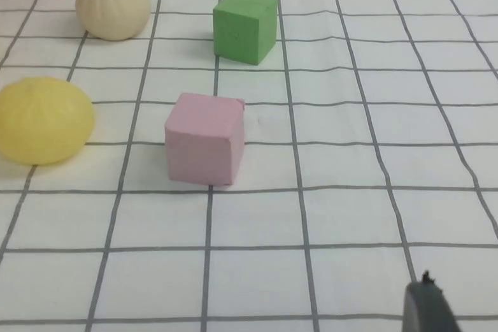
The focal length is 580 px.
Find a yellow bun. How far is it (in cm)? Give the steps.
Pixel: (38, 120)
Edge pixels: (40, 76), (40, 165)
Apparent size = 165 - 76 = 89 px
Physical size: about 4.7 cm
Depth = focal length * physical size / apparent size = 580 * 4.7 / 89 = 30.6 cm
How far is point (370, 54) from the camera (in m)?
0.41
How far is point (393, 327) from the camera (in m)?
0.24
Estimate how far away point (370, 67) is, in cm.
39.4
